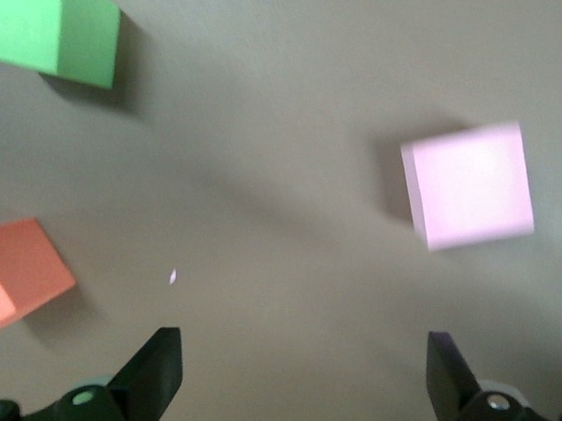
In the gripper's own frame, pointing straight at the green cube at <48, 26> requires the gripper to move up.
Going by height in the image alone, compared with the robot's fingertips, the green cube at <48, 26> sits higher.
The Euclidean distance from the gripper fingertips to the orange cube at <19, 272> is 0.240 meters.
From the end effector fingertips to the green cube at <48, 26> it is 0.242 meters.
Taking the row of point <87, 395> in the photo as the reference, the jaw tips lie above it.
